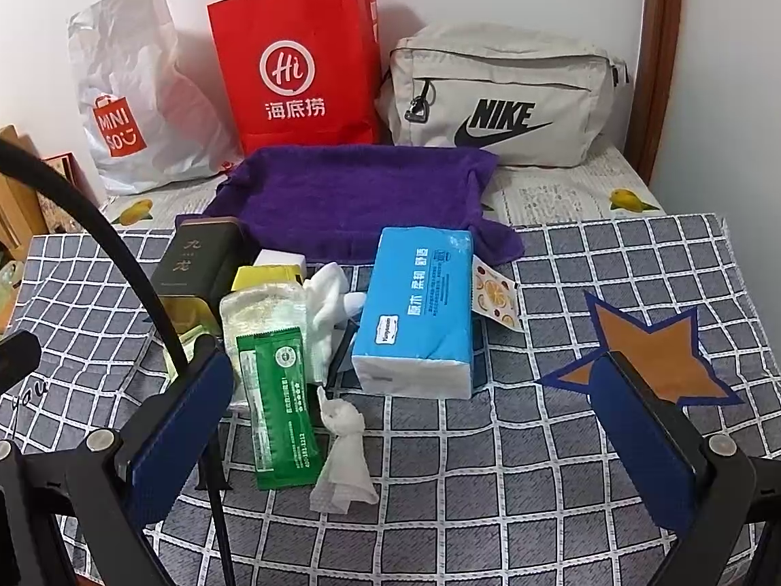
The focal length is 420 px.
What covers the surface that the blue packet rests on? A grey checked tablecloth
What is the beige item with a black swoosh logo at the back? A Nike bag
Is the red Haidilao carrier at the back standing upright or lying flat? It is standing upright.
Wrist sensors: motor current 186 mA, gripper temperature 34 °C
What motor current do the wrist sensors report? 186 mA
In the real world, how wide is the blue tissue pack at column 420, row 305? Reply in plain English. roughly 8.6 centimetres
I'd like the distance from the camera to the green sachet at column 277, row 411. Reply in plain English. Roughly 29.0 centimetres.
